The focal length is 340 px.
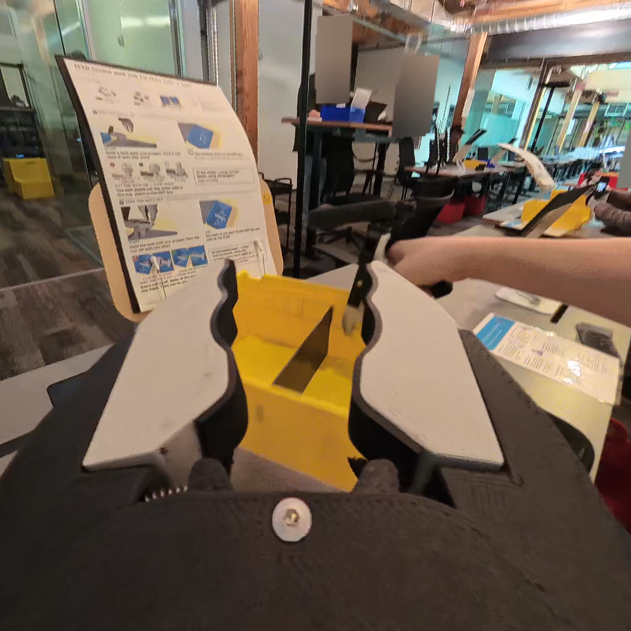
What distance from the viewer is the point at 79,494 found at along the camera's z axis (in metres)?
0.058

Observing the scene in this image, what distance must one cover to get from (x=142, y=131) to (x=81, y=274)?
100.37 inches

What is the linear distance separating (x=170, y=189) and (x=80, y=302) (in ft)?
6.958

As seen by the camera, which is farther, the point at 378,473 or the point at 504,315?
the point at 504,315

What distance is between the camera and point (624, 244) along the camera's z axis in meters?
0.307

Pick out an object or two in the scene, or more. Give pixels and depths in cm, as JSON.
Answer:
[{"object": "tan board", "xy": [103, 232], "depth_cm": 49.3}, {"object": "printed instruction sheet", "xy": [179, 188], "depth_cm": 56.0}, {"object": "smaller printed sheet", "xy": [547, 357], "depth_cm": 79.8}]

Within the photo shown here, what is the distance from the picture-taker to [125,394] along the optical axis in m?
0.074

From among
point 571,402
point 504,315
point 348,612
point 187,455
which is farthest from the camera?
point 504,315

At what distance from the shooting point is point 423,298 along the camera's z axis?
4.14 inches

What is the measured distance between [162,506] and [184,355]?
3.7 centimetres

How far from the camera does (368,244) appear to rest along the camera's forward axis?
1.283 feet

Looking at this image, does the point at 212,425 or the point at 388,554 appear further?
the point at 212,425

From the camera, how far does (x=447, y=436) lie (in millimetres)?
69

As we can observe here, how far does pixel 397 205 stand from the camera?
1.270ft

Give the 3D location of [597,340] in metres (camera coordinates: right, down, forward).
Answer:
(0.749, 0.059, 0.942)

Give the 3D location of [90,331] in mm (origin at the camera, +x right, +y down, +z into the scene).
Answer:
(-1315, 82, 1915)

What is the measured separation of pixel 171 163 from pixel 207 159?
68 mm

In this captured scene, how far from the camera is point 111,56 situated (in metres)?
3.498
